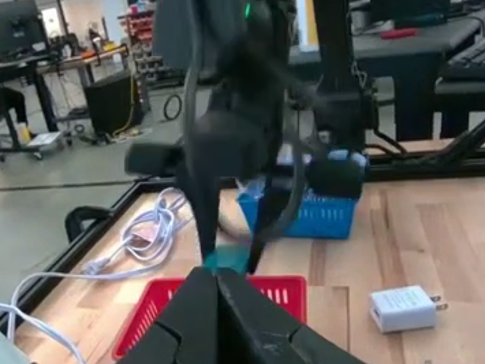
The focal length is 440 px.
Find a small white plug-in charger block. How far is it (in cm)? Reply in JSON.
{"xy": [406, 308], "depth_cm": 39.0}
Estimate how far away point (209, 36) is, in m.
0.263
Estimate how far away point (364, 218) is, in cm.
59.1
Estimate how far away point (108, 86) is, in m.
4.313
